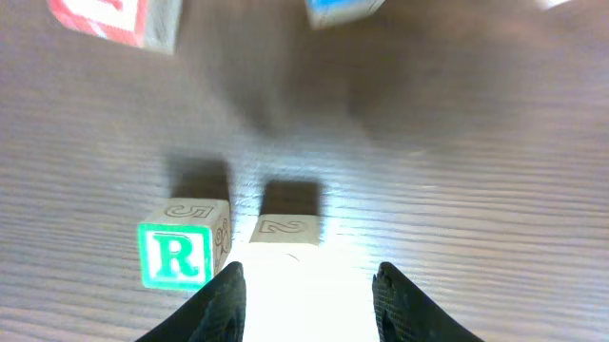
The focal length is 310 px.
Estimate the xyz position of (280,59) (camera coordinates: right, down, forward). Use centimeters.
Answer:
(-1.1, -4.8, 13.1)

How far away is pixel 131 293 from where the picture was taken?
16.3 centimetres

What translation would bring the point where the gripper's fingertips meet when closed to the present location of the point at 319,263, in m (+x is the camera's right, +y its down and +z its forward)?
(0.007, 0.013, 0.061)

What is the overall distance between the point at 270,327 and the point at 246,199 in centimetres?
7.4

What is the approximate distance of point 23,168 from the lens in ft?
0.478

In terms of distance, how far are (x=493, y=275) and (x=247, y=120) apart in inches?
5.72

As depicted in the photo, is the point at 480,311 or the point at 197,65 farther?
the point at 480,311

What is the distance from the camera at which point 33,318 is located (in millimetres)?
168

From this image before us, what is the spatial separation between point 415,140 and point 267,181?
0.070 m

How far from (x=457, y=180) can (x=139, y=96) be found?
150 mm

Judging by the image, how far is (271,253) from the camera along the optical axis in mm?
123

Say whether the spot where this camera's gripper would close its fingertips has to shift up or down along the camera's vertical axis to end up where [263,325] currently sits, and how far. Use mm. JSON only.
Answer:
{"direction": "down", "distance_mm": 50}

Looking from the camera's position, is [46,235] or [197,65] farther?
[46,235]

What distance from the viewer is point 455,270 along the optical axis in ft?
0.516

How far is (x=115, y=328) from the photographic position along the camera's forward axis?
169mm

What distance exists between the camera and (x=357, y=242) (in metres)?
0.154

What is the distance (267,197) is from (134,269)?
0.081m

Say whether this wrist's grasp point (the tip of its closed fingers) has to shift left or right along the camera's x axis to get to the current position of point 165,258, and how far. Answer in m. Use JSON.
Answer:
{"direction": "left", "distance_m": 0.055}

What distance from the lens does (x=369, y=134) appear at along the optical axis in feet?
0.457

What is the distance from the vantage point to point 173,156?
143mm

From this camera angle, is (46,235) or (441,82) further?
(46,235)

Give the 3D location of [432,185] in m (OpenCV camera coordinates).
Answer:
(0.059, 0.007, 0.146)

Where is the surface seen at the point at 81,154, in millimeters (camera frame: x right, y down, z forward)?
(-106, -8, 143)

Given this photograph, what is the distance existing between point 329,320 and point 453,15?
0.158 m

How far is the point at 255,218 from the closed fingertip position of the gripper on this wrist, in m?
0.062
